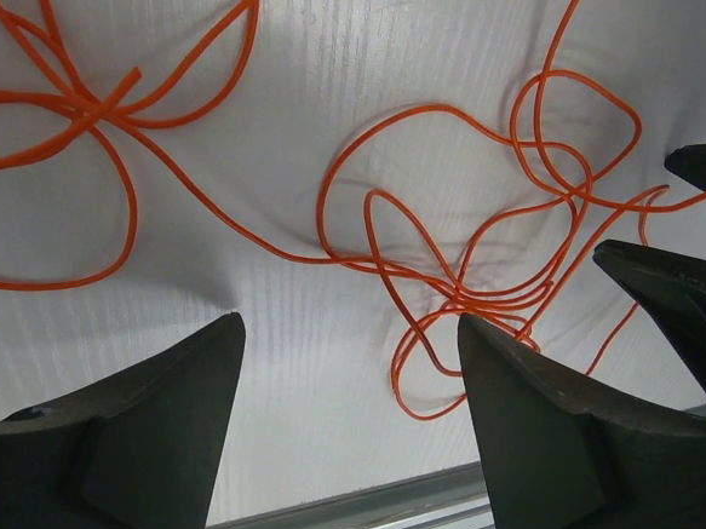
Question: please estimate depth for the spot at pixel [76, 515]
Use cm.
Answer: Roughly 6.3 cm

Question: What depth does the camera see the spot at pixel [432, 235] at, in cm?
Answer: Roughly 16.4 cm

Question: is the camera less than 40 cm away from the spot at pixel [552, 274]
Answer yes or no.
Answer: Yes

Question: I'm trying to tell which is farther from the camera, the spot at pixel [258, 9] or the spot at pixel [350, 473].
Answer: The spot at pixel [350, 473]

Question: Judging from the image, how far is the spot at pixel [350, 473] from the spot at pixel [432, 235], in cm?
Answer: Roughly 12.9 cm

